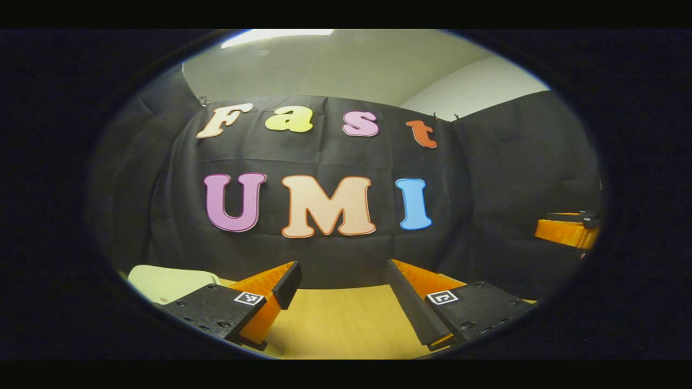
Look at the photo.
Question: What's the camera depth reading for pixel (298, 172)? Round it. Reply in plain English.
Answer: 0.65 meters from the camera.

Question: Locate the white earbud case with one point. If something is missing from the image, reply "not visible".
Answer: not visible

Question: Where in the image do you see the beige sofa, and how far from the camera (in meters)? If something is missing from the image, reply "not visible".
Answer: not visible

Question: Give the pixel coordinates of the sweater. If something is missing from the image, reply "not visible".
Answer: not visible

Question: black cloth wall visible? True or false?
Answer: True

